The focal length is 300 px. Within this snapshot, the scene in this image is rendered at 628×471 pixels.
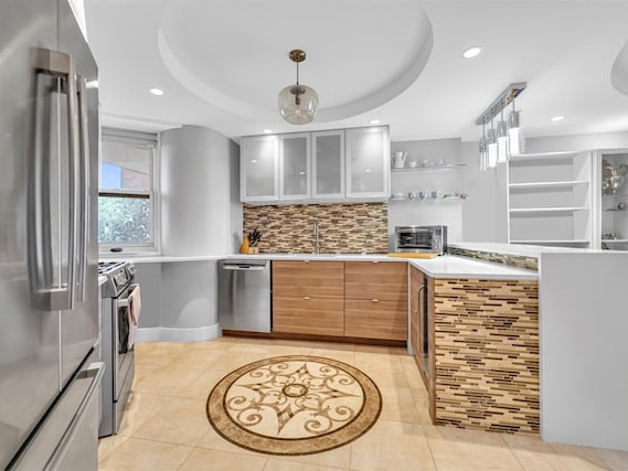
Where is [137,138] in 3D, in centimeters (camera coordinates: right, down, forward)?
(-202, -111, 332)

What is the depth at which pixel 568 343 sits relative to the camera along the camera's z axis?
5.53ft

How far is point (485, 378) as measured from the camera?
5.91 ft

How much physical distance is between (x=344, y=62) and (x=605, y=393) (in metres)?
2.67

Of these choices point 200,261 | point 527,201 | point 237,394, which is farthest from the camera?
point 527,201

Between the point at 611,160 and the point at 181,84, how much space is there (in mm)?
4945

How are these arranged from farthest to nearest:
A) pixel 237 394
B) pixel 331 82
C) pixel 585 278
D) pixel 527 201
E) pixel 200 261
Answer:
pixel 527 201, pixel 200 261, pixel 331 82, pixel 237 394, pixel 585 278

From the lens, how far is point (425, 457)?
1.57m

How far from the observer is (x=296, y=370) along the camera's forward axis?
2521mm

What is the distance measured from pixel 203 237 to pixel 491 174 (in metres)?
3.65

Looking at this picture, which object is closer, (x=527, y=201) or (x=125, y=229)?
(x=125, y=229)

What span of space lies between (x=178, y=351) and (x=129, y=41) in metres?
2.60

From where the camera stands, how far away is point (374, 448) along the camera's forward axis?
5.33 ft

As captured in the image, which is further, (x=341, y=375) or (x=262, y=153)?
(x=262, y=153)

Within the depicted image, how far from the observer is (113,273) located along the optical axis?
1716 mm

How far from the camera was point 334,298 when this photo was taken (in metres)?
3.18

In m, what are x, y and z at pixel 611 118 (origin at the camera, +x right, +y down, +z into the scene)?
(3.31, -1.30, 3.47)

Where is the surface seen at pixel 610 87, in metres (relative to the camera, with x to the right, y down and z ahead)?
(2.56, -1.28, 2.70)

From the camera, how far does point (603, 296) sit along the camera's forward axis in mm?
1656

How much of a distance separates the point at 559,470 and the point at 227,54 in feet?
10.5

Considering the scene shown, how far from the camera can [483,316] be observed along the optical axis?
1.81 metres

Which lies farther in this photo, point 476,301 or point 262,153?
point 262,153

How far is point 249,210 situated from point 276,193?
2.02 ft
